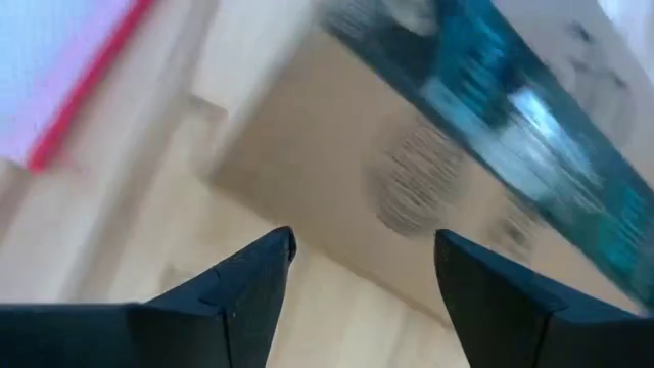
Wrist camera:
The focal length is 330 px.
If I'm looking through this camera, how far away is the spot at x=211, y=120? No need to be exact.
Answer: Around 8 inches.
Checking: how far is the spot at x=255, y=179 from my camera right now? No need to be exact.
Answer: Around 8 inches.
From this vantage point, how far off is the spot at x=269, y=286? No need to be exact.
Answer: Around 3 inches.
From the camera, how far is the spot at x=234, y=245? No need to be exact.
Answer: Around 8 inches.
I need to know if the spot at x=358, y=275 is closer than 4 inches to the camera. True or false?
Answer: False.
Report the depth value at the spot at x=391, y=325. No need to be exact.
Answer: Around 10 inches.
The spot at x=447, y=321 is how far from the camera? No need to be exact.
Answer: Around 11 inches.
